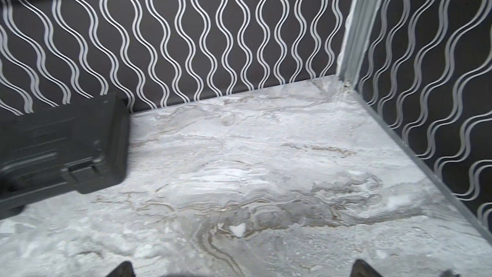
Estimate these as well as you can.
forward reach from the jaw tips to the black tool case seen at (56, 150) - 24.4 cm.
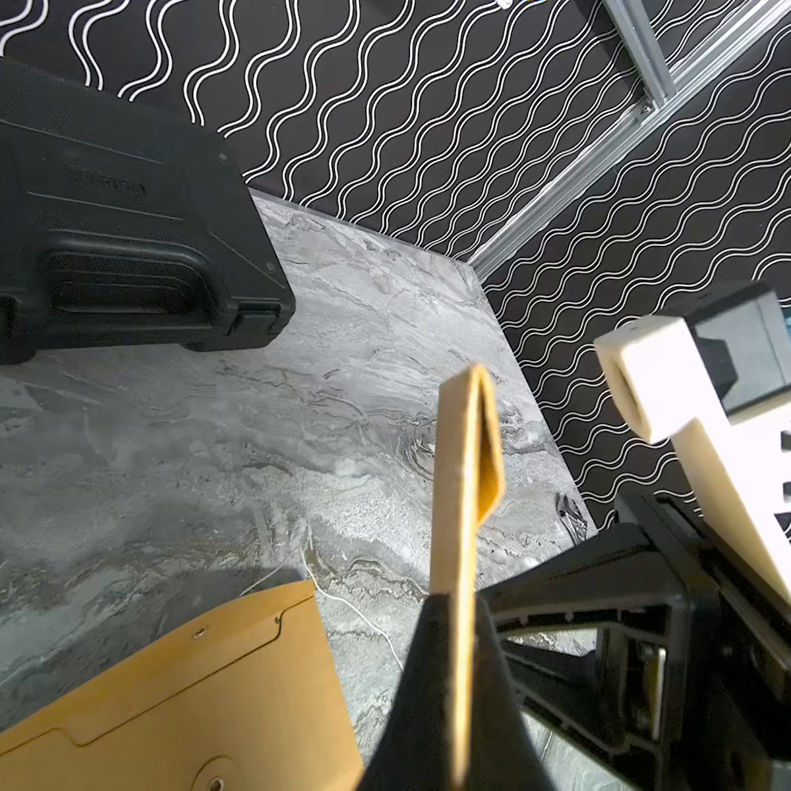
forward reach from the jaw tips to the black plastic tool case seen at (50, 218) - 19.4 cm.
